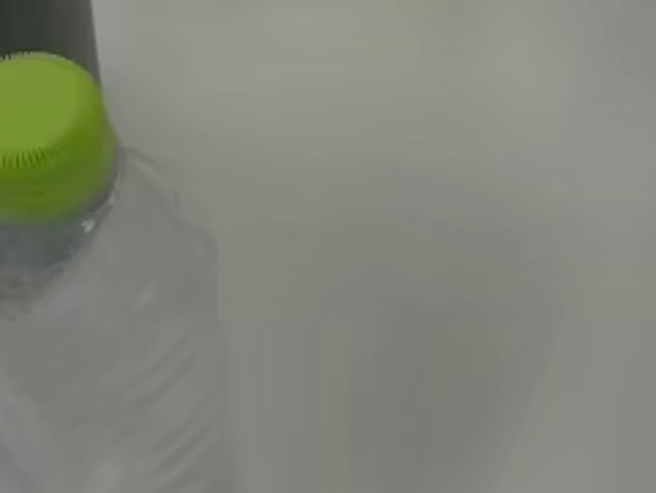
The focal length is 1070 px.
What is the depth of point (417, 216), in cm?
44.9
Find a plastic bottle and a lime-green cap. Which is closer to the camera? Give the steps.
Plastic bottle: at (88, 317), depth ≈ 22.8 cm
Lime-green cap: at (14, 137), depth ≈ 19.5 cm
Depths: 19.5 < 22.8
Answer: lime-green cap
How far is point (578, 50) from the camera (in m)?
0.505
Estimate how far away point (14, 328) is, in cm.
22.7
